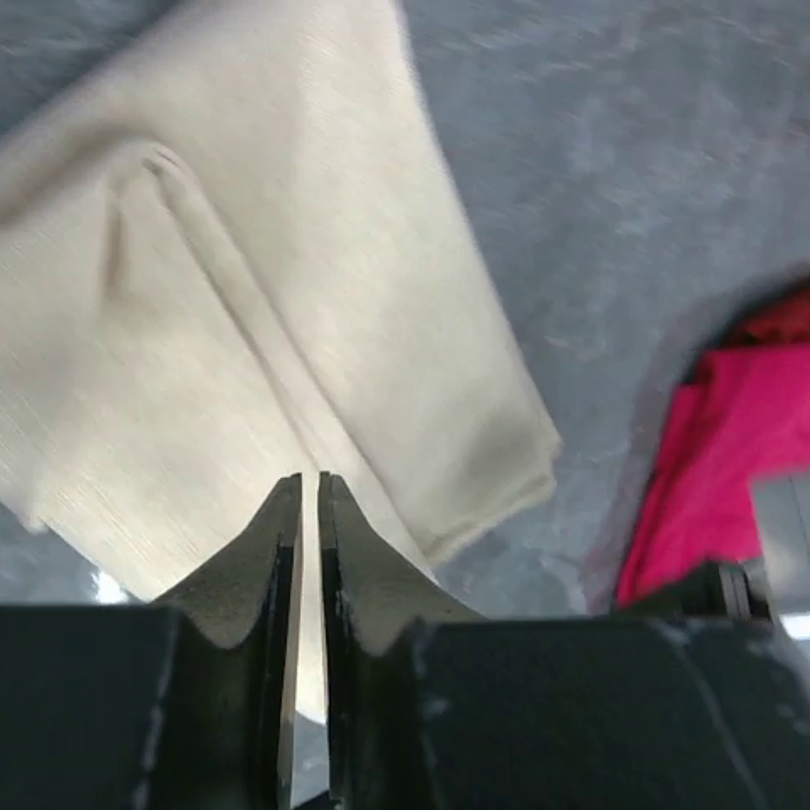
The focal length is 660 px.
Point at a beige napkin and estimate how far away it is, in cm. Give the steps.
Pixel: (208, 286)
Edges: (47, 525), (434, 144)
Size in pixels = √((434 - 47)² + (525 - 144)²) = 543 px
True size ≈ 15.7 cm
Distance from the camera = focal length · true size / size in pixels = 660 · 15.7 / 543 = 19.1 cm
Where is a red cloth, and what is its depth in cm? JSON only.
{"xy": [763, 409], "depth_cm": 38.1}
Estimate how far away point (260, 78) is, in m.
0.163
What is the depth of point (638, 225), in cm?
29.4
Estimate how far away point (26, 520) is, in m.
0.177
